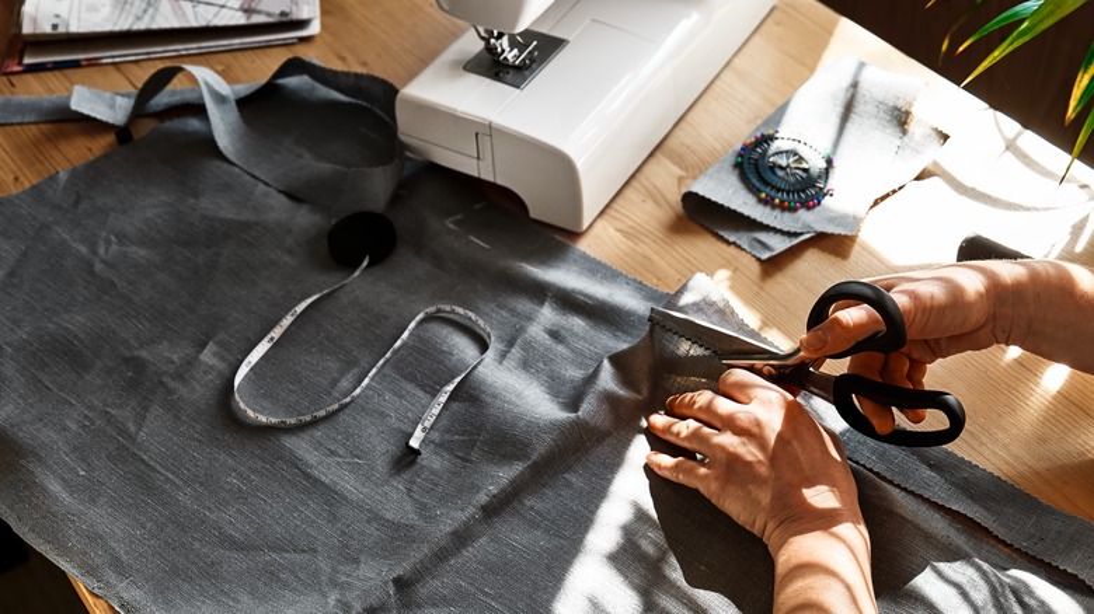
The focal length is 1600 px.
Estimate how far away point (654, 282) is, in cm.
126.0
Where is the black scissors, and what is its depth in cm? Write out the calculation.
Position in the image: (835, 383)
Edges: (655, 307), (964, 408)
Apparent size = sqrt((964 - 655)^2 + (408 - 307)^2) = 325 px
Physical size ≈ 22.0 cm
Depth = focal length * physical size / apparent size = 1600 * 22.0 / 325 = 108.3 cm
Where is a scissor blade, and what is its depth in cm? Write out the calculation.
Position in the image: (716, 338)
Edges: (650, 314), (784, 360)
Apparent size = sqrt((784 - 650)^2 + (360 - 314)^2) = 142 px
Physical size ≈ 10.2 cm
Depth = focal length * physical size / apparent size = 1600 * 10.2 / 142 = 114.9 cm
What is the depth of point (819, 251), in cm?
126.0
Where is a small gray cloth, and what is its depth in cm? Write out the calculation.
Position in the image: (832, 128)
Edges: (714, 232), (922, 89)
Apparent size = sqrt((922 - 714)^2 + (232 - 89)^2) = 252 px
Physical size ≈ 20.6 cm
Depth = focal length * physical size / apparent size = 1600 * 20.6 / 252 = 130.8 cm
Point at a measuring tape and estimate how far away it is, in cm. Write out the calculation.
Position in the image: (366, 380)
Edges: (232, 389), (490, 344)
Apparent size = sqrt((490 - 232)^2 + (389 - 344)^2) = 262 px
Physical size ≈ 20.1 cm
Depth = focal length * physical size / apparent size = 1600 * 20.1 / 262 = 122.7 cm
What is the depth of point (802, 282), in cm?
124.1
